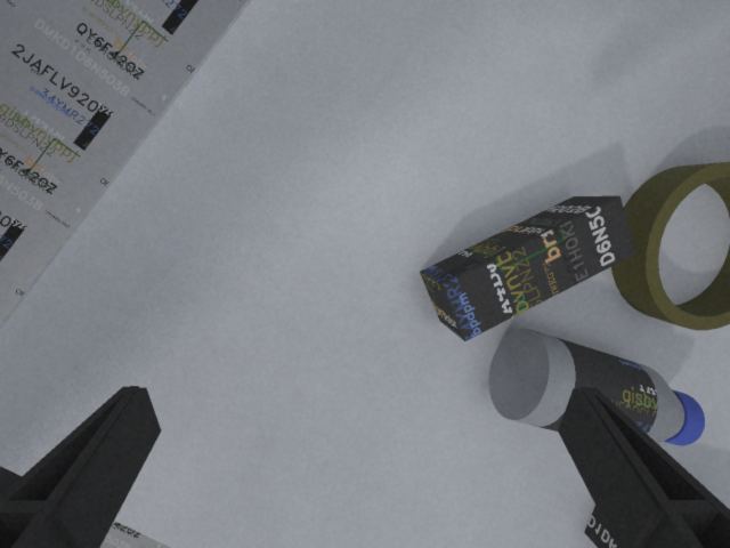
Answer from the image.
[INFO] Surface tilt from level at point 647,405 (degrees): 19
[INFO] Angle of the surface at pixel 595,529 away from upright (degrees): 0
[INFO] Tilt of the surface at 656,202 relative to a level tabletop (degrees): 89
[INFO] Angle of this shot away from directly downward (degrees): 15
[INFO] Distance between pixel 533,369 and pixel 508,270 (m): 0.052
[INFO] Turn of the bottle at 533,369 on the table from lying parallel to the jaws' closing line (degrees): 19
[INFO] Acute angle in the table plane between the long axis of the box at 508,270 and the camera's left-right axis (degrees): 24
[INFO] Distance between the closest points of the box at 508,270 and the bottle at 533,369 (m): 0.017
